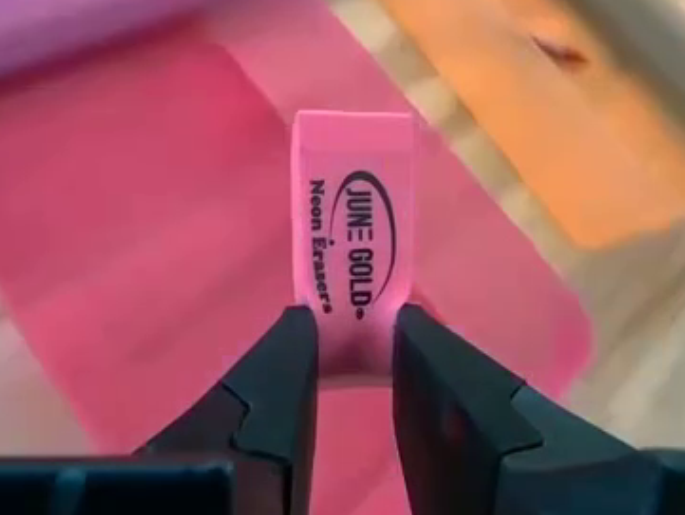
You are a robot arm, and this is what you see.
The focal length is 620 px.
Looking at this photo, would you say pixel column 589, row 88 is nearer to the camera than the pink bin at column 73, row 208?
No.
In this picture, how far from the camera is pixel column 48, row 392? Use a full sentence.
The camera is separated from pixel column 48, row 392 by 23.4 centimeters.
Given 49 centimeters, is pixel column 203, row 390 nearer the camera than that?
Yes.
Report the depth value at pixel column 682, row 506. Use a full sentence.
Looking through the camera, pixel column 682, row 506 is about 3.9 centimeters away.
